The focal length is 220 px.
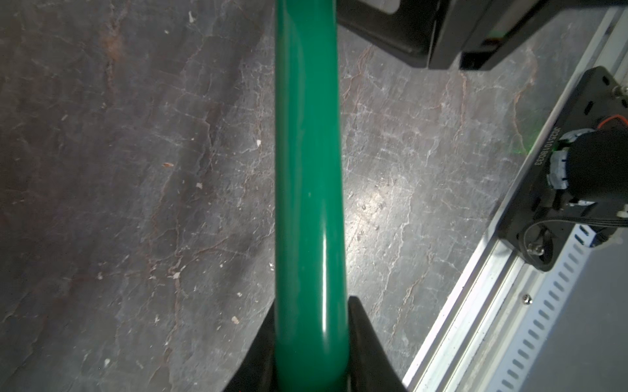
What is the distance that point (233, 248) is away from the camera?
0.169 m

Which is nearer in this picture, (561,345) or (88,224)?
(88,224)

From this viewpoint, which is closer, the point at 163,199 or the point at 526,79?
the point at 163,199

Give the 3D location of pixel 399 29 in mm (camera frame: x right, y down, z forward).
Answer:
(36, -65, 93)

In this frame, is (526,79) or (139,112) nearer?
(139,112)

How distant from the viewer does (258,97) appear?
0.557 feet

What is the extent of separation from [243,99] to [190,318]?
0.160 metres

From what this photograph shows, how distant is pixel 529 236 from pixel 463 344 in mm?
117

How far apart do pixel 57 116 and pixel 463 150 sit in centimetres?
31.6

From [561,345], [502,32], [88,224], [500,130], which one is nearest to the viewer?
[502,32]

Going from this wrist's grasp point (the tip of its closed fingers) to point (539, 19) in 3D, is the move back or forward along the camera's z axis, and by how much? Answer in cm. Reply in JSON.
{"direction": "back", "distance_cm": 3.9}

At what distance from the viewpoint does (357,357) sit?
0.071 metres

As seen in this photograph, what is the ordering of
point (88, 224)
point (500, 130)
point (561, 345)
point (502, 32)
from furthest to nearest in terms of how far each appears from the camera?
1. point (561, 345)
2. point (500, 130)
3. point (88, 224)
4. point (502, 32)

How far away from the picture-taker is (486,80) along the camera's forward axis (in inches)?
8.23

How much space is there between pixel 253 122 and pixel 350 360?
0.502ft

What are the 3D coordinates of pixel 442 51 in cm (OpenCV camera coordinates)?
(4.6, -4.8, 8.0)

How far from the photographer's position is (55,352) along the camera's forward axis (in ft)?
0.488

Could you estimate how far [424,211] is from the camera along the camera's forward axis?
20.0cm

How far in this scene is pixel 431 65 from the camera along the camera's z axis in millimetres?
94

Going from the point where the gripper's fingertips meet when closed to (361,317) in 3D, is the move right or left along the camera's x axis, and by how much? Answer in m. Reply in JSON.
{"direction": "right", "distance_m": 0.018}

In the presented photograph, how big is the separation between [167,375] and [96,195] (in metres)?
0.133

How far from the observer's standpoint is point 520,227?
8.29 inches

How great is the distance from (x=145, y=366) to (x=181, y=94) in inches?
7.39

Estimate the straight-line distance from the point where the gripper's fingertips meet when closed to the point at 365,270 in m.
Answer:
0.106

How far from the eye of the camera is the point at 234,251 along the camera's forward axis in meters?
0.169

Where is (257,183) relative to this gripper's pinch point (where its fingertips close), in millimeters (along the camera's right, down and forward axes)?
(-45, -56, 76)

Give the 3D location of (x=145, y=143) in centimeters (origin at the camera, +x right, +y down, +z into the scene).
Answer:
(-12.1, -3.2, 15.6)
